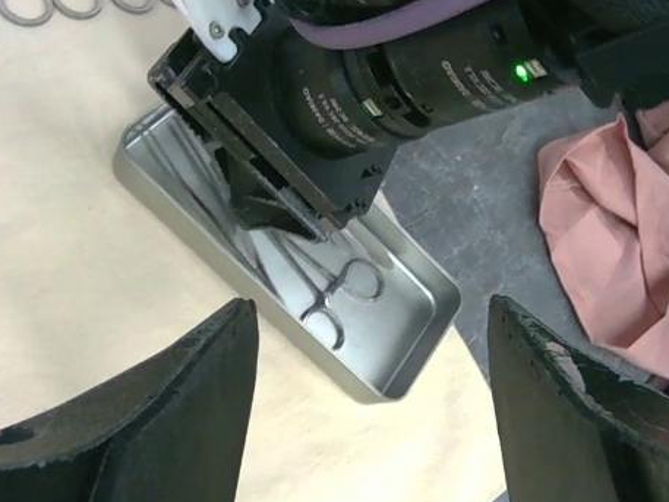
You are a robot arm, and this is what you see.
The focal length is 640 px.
gripper to the tray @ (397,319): go left or go right? Reply in plain English.
=> Hmm, right.
Compute the depth of the tray in camera coordinates. Reply in plain English.
=> Close to 38.6 centimeters.
